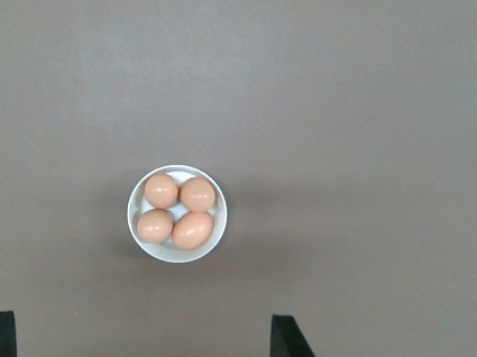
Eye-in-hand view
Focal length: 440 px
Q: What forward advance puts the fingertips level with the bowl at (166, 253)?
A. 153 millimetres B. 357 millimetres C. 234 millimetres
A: B
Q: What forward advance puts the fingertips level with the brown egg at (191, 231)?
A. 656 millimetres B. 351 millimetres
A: B
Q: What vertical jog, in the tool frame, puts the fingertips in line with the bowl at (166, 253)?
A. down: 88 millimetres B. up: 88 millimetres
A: A
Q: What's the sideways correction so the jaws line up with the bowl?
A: Right: 3 millimetres.
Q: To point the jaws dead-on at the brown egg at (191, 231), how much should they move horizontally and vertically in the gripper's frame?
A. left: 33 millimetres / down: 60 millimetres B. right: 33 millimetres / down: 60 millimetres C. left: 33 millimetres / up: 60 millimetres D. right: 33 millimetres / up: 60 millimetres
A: B
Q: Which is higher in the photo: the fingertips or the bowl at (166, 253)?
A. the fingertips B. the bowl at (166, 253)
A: B
